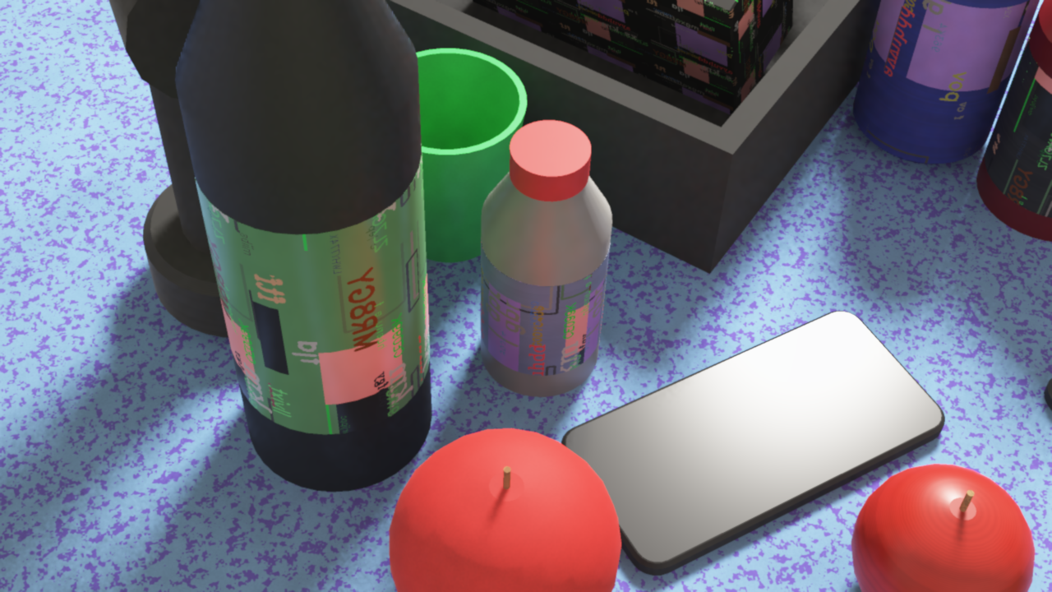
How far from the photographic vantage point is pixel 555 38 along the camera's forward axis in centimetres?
74.2

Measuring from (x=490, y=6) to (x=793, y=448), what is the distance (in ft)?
1.023

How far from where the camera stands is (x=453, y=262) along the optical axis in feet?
2.102

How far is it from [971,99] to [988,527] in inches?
9.53

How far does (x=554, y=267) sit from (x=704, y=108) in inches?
8.37

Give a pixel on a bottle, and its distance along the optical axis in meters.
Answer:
[544,264], 0.529 meters

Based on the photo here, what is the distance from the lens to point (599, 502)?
486 millimetres

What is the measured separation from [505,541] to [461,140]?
24.0cm

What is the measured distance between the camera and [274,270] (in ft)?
1.509

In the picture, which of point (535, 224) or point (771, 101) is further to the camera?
point (771, 101)

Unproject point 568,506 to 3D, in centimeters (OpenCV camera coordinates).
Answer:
(1.4, 7.1, 47.4)

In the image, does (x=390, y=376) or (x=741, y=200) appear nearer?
(x=390, y=376)

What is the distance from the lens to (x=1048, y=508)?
56.4 cm

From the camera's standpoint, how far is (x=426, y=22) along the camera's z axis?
63.9cm

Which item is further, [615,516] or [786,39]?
[786,39]

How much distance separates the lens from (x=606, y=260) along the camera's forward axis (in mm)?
553

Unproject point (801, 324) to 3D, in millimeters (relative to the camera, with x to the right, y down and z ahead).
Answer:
(122, 13, 623)

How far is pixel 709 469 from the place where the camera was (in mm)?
561
